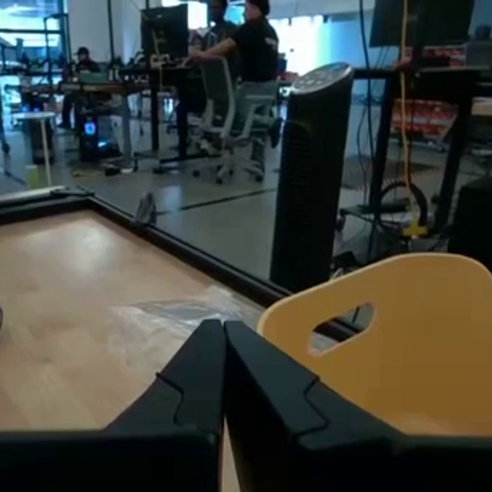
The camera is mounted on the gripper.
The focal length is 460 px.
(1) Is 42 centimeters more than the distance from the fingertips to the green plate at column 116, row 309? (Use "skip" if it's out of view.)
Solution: skip
